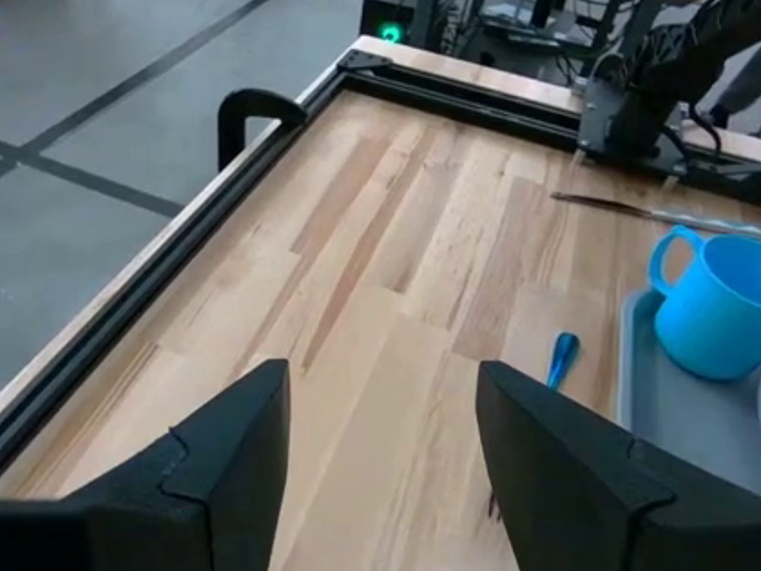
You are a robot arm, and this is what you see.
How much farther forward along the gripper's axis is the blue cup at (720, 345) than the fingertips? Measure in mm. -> 307
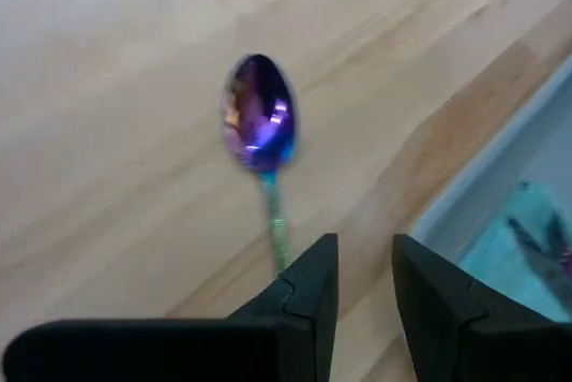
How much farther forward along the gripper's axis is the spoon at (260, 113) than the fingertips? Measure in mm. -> 103
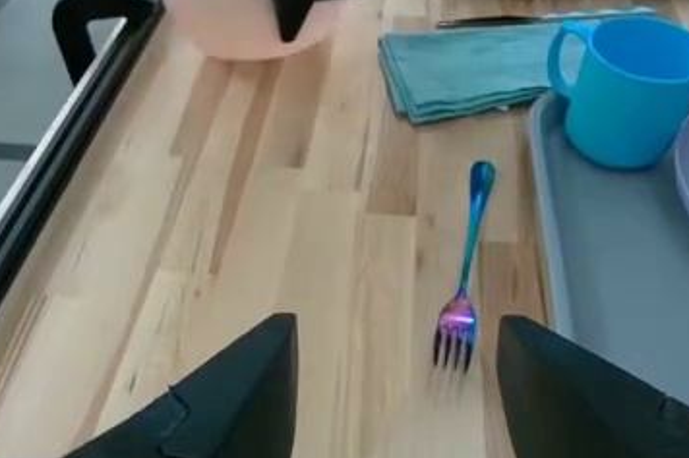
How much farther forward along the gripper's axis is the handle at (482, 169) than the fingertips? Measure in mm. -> 392
